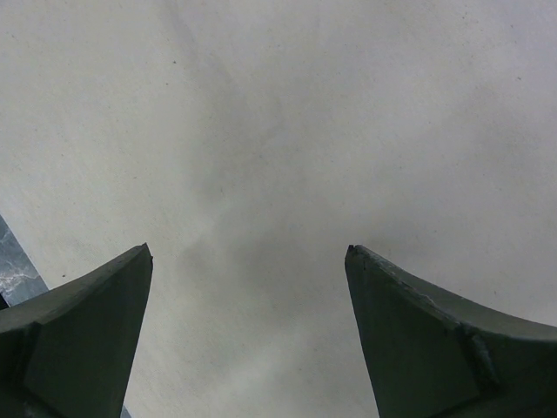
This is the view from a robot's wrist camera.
### Depth to the point at (309,186), please. (Unit: cm)
18.0

### what is distance of the point at (345,111) to the camera
(Unit: cm)
17.7

### Length of the straight line joining the point at (345,111) and the point at (197,228) in cm?
9.0

### How far is the point at (338,71) from where the picture was taken in cm?
17.6

### 31 centimeters: is the point at (378,235) farther than that from the camera?
No.

### how far between the point at (378,235) and the point at (274,398)
(Unit: cm)
9.6

### Guess how far the point at (334,71) is from the lens. (Unit: cm)
17.6

### For this image, determine the depth of the point at (197,228). (Unit: cm)
18.3

